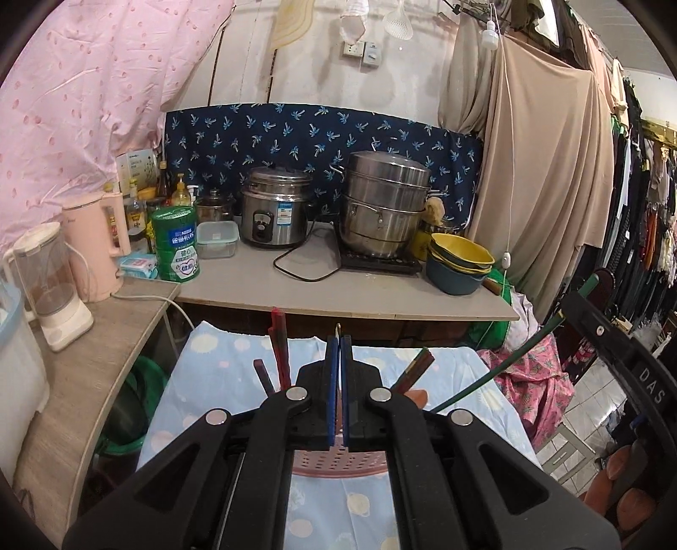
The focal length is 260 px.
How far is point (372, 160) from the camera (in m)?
0.707
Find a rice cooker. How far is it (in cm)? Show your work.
Location: (275, 211)
Edges: (272, 248), (276, 168)
Size in the image = sqrt((276 - 272)**2 + (248 - 168)**2) = 80 px
Actual size ~ 26.4 cm
Depth = focal length * actual size / size in the image = 260 * 26.4 / 80 = 85.8 cm
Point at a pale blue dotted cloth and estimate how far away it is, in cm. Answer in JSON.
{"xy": [220, 380], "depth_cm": 40.6}
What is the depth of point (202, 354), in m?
0.446
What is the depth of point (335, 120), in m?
0.920
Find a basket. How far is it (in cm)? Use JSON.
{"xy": [338, 463], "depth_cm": 27.5}
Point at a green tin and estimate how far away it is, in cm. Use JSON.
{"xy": [175, 243], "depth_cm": 55.7}
